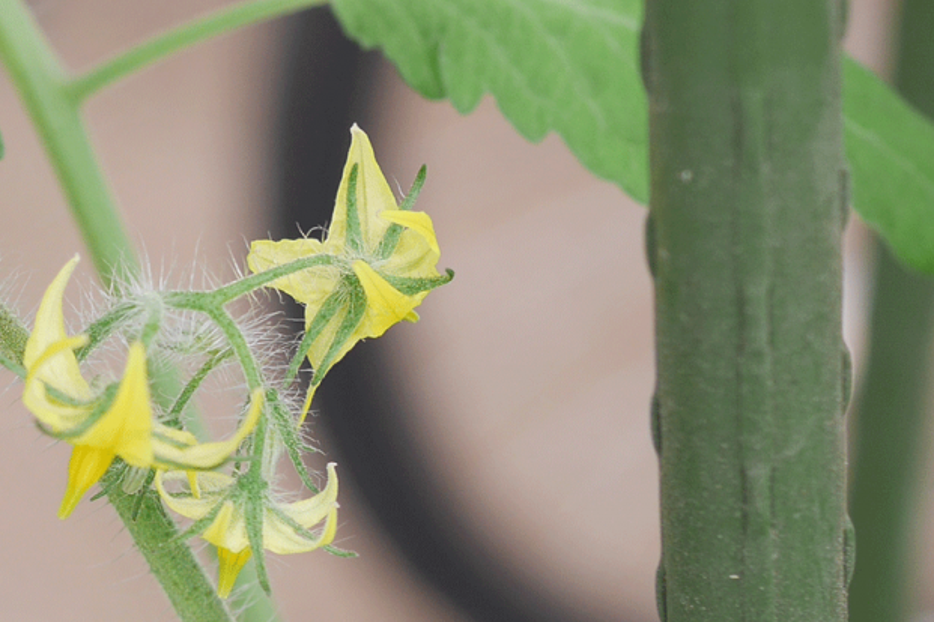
[request] What depth does the camera see the flower cluster seen at (x=242, y=463) at? [centimetres] Digits only.
[reply] 17.3
[request] Would a 10 cm slot accommodate the flower cluster seen at (x=242, y=463) widthwise? Yes or no?
[reply] Yes
[request] How far off is the small green leaflet seen at (x=578, y=41) from the flower cluster seen at (x=242, y=463)? [centimetres] Digits only.
[reply] 9.1
[request] How far is the vertical green stake seen at (x=754, y=362) from me, looking through this camera? [centimetres] Digits only.
[reply] 17.7
